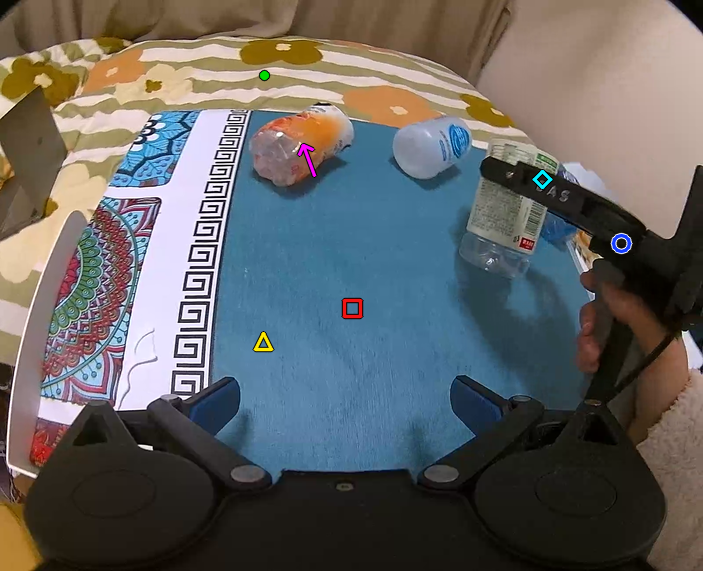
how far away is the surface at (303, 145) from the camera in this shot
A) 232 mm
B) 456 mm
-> A) 232 mm
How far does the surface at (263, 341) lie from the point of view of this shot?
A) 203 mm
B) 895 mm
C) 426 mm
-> A) 203 mm
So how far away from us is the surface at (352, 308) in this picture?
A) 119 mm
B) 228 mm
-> B) 228 mm
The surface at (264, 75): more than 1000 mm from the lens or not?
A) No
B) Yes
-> A) No
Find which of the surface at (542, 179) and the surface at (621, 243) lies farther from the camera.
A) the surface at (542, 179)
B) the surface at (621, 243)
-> A) the surface at (542, 179)
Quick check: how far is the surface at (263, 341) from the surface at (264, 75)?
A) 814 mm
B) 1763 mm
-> A) 814 mm
